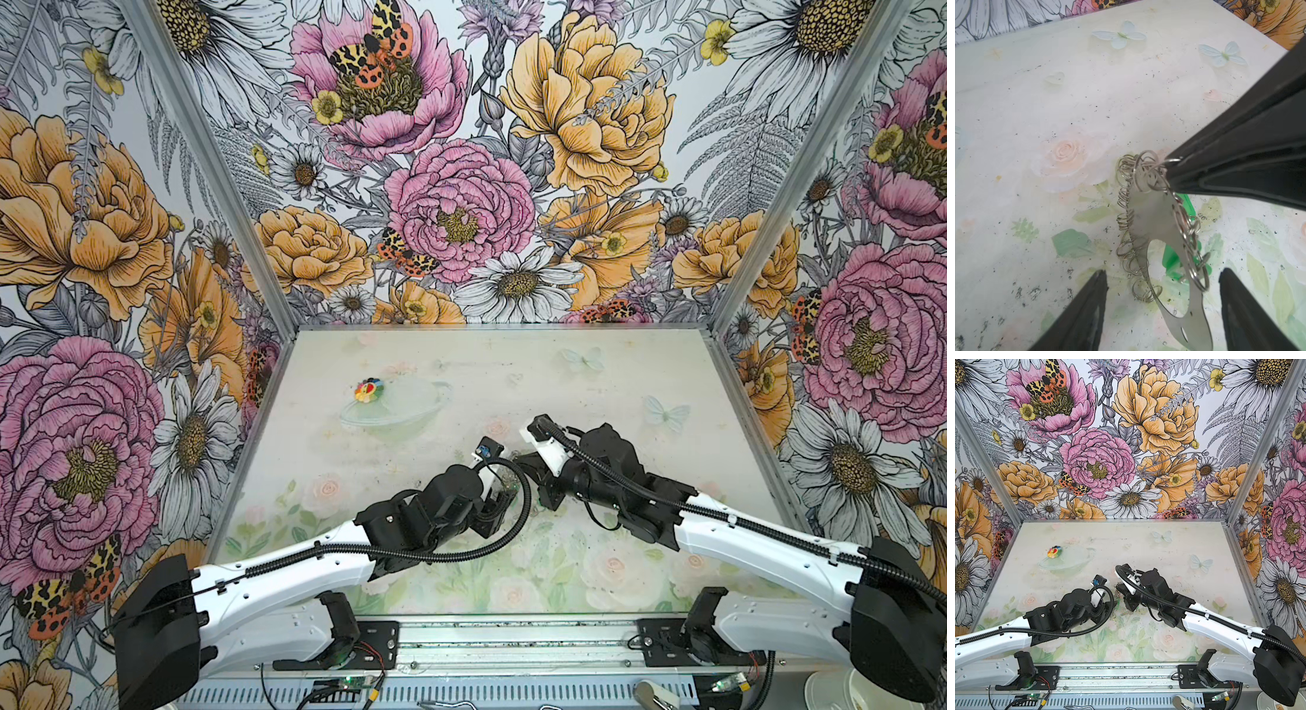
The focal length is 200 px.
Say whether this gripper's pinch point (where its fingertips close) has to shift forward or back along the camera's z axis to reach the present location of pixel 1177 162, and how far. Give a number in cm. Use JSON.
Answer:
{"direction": "back", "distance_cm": 2.0}

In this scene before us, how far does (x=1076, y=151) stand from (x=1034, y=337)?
8.14 inches

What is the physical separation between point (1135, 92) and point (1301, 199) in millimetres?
345

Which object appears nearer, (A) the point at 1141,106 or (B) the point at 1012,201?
(B) the point at 1012,201

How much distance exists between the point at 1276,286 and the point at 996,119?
455 millimetres

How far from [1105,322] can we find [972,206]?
0.211 meters

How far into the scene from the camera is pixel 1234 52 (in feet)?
1.394

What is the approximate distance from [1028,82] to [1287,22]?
65.7 centimetres

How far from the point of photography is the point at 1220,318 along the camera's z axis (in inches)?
8.16

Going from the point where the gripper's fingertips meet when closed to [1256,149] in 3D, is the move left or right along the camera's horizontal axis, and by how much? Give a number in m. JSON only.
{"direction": "right", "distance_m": 0.022}

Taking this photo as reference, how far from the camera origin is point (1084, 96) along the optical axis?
1.209 ft

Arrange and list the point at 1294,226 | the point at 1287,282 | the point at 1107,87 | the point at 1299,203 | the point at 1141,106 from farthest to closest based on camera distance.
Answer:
the point at 1107,87 > the point at 1141,106 > the point at 1294,226 > the point at 1287,282 > the point at 1299,203

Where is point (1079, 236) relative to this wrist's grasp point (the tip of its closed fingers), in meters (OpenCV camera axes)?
(-0.076, 0.022, 0.164)

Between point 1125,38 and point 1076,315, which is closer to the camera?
point 1076,315

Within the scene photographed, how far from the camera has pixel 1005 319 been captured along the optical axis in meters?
0.227

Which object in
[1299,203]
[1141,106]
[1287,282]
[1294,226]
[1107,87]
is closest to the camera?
[1299,203]

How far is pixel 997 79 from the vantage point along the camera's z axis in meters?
0.393

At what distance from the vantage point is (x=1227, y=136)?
6.0 cm

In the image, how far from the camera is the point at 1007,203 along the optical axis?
28.3 cm

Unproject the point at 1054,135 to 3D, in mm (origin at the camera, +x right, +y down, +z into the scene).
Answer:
(-114, -59, 331)

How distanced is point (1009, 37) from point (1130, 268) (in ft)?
1.627

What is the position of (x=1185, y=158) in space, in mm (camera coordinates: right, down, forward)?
(21, -6, 72)

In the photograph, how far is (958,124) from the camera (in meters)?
0.347

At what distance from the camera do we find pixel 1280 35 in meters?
0.486

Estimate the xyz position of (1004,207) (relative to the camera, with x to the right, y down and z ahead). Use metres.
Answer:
(-0.154, 0.038, 0.281)

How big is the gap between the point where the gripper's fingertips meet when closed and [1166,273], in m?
0.147

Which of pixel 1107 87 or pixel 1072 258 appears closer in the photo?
pixel 1072 258
